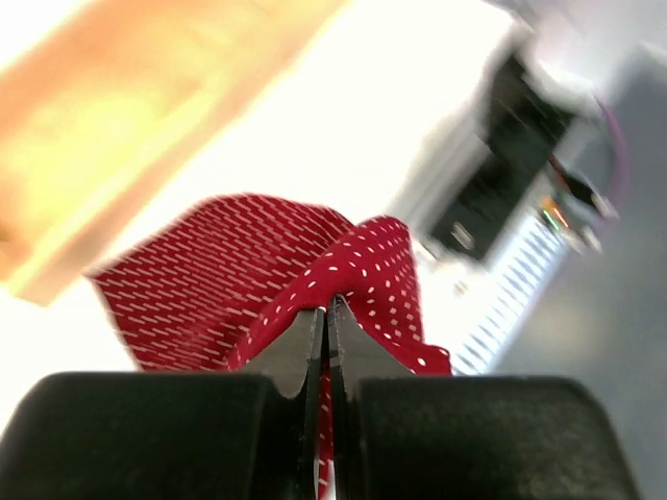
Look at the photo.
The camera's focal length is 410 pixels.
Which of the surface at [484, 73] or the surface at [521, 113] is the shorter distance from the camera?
the surface at [521, 113]
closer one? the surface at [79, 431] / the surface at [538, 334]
the surface at [79, 431]
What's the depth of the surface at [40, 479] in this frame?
approximately 2.9cm
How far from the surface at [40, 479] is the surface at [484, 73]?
approximately 54.2cm
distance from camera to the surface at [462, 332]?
approximately 36.6cm
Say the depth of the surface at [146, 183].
approximately 40.2cm
